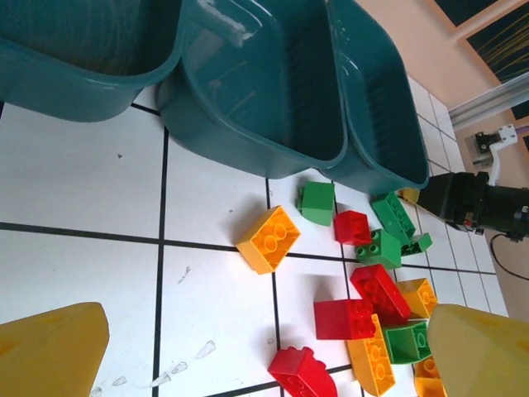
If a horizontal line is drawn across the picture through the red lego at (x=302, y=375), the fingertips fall above it.
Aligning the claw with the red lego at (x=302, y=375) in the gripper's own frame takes 2.5 cm right and 13.6 cm down.
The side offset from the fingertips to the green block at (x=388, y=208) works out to 15.0 cm right.
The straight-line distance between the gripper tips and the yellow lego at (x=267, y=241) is 16.8 cm.
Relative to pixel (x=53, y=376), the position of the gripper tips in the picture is higher.
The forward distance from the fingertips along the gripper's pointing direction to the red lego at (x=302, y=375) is 7.9 cm.
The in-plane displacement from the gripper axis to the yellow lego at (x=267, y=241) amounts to 0.1 cm right and 7.4 cm down.
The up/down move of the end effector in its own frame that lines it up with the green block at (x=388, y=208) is 11.3 cm down.
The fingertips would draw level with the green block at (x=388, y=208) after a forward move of 28.2 cm.
